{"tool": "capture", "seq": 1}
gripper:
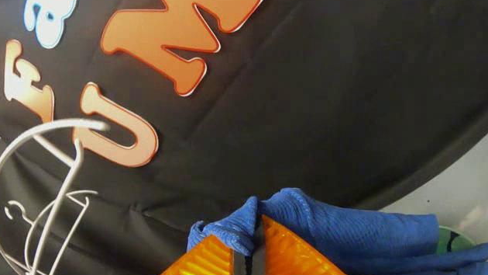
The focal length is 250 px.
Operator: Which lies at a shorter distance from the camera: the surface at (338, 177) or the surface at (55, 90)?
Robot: the surface at (55, 90)
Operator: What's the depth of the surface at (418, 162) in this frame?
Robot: 0.823 m
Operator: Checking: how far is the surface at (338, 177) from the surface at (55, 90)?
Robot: 1.008 m
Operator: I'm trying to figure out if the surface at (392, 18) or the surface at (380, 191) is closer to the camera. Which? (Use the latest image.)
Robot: the surface at (392, 18)
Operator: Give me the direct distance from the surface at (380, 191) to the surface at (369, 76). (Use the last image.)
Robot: 0.626 m
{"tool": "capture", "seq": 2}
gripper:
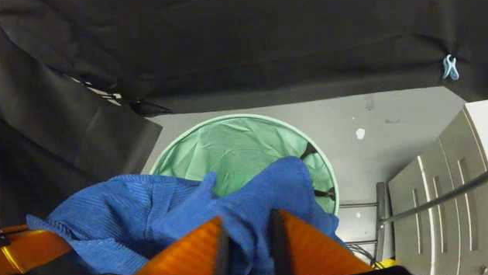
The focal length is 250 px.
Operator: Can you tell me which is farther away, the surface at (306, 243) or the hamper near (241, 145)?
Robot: the hamper near (241, 145)
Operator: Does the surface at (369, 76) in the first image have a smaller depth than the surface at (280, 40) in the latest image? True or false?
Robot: true
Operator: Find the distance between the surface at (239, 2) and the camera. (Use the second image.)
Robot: 0.605 m
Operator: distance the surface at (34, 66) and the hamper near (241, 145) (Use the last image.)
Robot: 0.736 m
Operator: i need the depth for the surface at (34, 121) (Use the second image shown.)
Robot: 0.632 m
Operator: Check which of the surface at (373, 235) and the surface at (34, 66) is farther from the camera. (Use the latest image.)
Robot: the surface at (373, 235)
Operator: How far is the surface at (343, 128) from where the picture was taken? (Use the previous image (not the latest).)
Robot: 0.703 m
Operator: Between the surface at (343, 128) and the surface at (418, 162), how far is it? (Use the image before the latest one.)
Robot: 0.453 m
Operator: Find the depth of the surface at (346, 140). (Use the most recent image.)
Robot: 1.006 m
